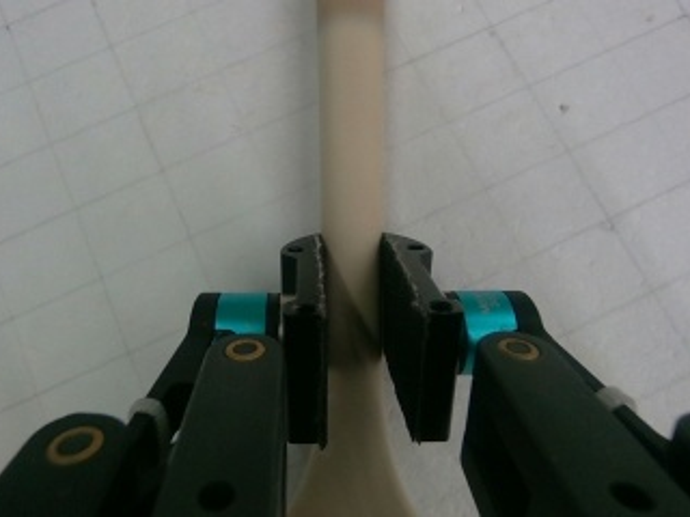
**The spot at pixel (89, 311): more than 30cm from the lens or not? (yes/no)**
No

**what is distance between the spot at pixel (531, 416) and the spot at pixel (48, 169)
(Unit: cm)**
Approx. 12.2cm

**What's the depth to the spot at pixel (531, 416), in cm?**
Approx. 5.5cm

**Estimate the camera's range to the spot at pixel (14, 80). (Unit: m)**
Approx. 0.119m

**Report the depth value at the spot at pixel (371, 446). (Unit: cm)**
Approx. 8.9cm

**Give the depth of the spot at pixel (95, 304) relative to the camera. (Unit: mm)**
Approx. 109mm

